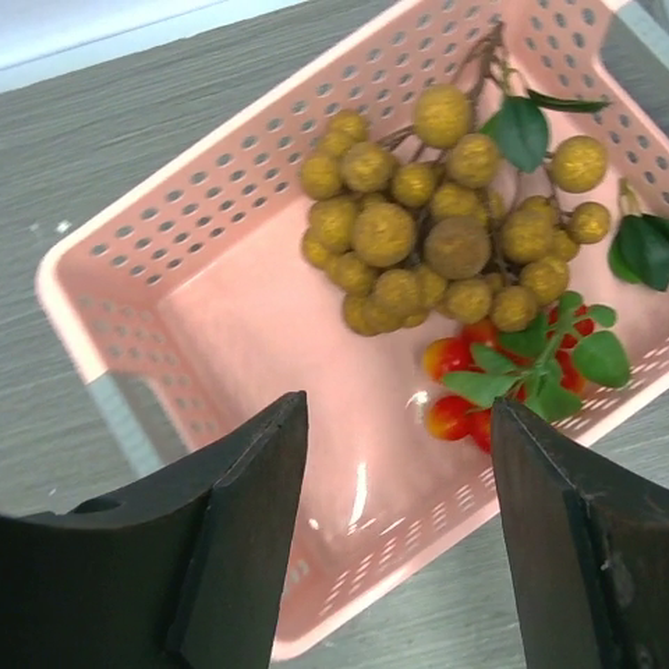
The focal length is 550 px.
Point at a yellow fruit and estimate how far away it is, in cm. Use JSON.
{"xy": [442, 114], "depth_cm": 22.9}
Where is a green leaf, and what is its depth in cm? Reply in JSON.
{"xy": [600, 356], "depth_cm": 24.1}
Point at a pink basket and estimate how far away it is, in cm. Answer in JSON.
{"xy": [184, 291], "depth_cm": 32.5}
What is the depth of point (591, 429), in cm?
21.5
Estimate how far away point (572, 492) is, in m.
0.081
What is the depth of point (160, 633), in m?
0.067
